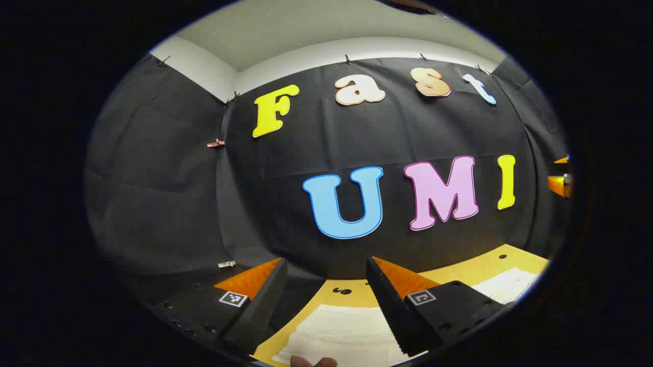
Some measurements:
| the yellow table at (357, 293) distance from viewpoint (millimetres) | 603 |
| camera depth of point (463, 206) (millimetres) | 488 |
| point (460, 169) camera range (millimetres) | 492 |
